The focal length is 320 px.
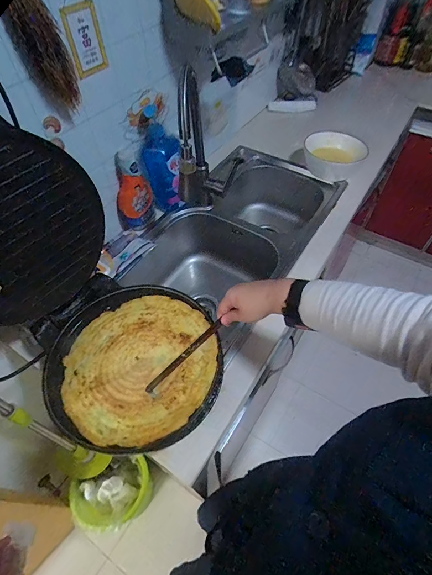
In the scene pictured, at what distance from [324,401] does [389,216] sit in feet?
3.757

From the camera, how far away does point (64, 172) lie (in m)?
0.547

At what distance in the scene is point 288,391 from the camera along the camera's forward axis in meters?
1.412

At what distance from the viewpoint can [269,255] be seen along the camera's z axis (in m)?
0.969

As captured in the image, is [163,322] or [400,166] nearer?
[163,322]

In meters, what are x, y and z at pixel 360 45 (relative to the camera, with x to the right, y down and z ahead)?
(0.563, -0.944, 1.239)

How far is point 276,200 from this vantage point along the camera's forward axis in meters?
1.152

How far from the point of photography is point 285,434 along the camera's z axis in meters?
1.330

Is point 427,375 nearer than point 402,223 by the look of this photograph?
Yes

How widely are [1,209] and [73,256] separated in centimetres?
14.2

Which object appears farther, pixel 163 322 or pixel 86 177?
pixel 163 322

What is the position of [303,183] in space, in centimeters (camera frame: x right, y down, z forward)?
(29.8, -35.4, 107.8)

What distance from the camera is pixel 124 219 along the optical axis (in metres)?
0.833

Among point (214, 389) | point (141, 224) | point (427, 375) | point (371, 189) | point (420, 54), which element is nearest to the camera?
point (427, 375)

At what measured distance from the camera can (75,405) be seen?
0.558 m

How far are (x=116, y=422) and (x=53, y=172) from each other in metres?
0.428

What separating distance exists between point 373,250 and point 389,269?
156mm

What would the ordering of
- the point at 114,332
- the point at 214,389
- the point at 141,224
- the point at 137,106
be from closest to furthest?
1. the point at 214,389
2. the point at 114,332
3. the point at 137,106
4. the point at 141,224

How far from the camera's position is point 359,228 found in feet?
6.380

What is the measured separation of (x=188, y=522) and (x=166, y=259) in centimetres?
92.1

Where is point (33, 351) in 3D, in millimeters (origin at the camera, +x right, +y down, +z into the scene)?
(-389, 137, 693)

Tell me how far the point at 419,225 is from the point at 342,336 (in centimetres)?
175.7

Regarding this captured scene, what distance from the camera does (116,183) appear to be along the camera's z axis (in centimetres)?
78.2
